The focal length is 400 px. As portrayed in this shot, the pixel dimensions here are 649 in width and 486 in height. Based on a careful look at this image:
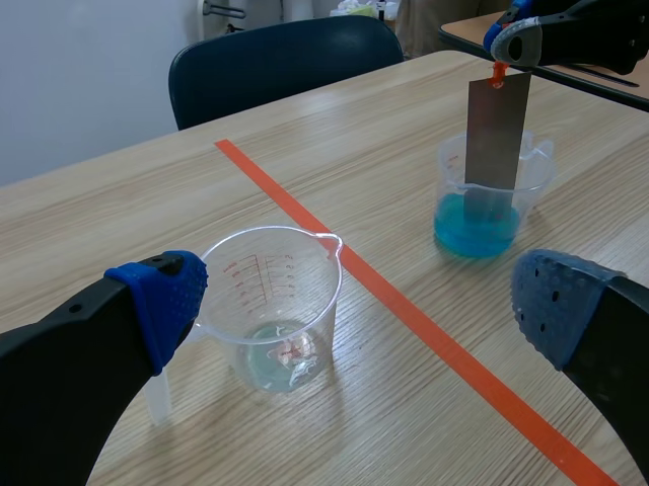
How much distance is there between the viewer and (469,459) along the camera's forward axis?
244 mm

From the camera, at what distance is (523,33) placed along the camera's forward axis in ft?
0.76

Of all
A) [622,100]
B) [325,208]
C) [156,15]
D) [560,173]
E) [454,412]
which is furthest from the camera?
[156,15]

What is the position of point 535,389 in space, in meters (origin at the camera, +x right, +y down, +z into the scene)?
(0.145, 0.097, 0.276)

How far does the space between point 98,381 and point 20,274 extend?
378 mm

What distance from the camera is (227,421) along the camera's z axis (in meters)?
0.27

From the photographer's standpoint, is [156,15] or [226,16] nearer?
[156,15]

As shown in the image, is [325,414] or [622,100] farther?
[622,100]

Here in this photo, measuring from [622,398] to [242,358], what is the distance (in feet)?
0.63

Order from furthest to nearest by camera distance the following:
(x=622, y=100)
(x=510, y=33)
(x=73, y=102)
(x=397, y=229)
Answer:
(x=73, y=102) > (x=622, y=100) > (x=397, y=229) > (x=510, y=33)

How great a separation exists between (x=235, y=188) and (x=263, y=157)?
0.07 meters

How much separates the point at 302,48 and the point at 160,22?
1.28 metres

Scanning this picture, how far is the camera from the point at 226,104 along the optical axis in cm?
61.1

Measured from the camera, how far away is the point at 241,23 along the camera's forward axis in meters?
2.11

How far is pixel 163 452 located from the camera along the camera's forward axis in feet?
0.82

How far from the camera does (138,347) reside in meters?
0.09

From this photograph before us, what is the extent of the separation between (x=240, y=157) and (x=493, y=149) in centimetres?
31.0

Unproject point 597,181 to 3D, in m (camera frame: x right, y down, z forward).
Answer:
(0.310, -0.080, 0.453)

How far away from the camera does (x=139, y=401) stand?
275 millimetres

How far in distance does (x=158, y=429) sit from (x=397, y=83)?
608 mm

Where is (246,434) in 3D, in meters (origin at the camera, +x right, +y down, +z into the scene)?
(-0.053, 0.120, 0.259)

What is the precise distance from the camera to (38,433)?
0.204 ft

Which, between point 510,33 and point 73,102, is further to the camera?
point 73,102
